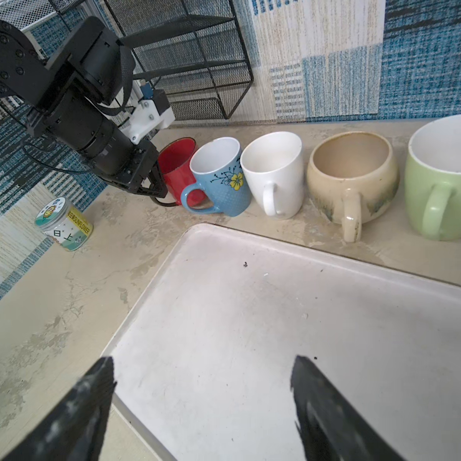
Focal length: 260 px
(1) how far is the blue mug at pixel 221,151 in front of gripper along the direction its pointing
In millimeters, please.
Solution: ~367 millimeters
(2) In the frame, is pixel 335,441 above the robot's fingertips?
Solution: no
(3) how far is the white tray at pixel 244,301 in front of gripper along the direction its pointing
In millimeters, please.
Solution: ~203 millimeters
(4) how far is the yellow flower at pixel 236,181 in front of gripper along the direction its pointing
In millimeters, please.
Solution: ~318 millimeters
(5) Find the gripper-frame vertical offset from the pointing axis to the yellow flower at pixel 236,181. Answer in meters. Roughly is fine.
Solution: down by 0.03 meters
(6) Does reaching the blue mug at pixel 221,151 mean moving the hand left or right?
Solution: right
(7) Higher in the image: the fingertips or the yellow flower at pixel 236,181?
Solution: the yellow flower at pixel 236,181
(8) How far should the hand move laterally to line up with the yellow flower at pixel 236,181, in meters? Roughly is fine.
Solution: right by 0.05 meters
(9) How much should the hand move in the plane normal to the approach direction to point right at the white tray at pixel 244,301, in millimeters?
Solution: right by 52 millimeters, then down by 145 millimeters
